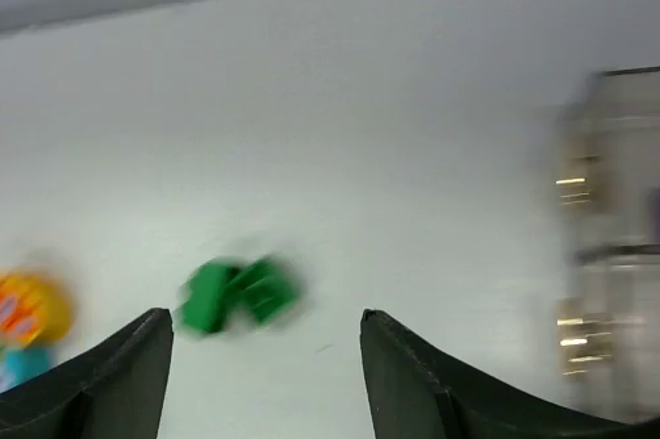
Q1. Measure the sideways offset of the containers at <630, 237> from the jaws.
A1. 19.1 centimeters right

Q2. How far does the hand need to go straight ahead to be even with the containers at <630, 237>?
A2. 9.9 centimeters

